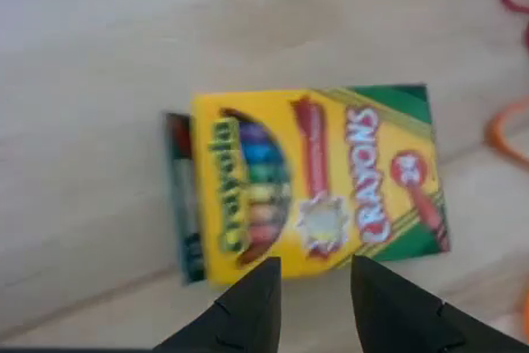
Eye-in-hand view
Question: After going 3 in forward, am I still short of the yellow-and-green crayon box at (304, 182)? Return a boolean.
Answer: False

